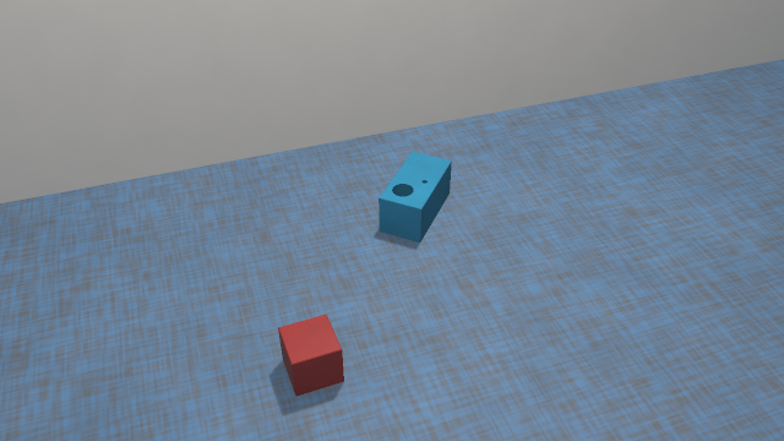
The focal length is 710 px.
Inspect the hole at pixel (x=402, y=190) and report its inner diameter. 2.0 centimeters
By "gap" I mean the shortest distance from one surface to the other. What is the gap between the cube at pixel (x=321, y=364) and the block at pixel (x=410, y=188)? 14.2 centimeters
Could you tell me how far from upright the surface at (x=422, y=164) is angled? 90 degrees
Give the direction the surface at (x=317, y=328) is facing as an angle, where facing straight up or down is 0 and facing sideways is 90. 0 degrees
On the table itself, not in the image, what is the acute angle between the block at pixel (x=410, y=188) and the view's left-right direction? 67 degrees
